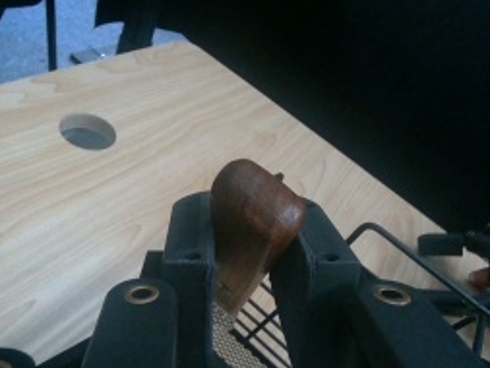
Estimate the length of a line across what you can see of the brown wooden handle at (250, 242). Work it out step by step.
Real size ≈ 1.7 cm
Endpoints: (212, 212), (275, 261)
Size in the image = √((275 − 212)² + (261 − 212)²) = 80 px
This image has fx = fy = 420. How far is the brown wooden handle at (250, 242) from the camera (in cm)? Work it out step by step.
Depth = focal length × real size ÷ size in the image = 420 × 1.7 ÷ 80 = 8.9 cm
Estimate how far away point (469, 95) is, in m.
1.050
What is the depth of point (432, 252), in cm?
42.4
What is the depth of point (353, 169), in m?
0.496
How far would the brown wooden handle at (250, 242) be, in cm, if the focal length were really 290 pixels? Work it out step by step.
Depth = focal length × real size ÷ size in the image = 290 × 1.7 ÷ 80 = 6.2 cm
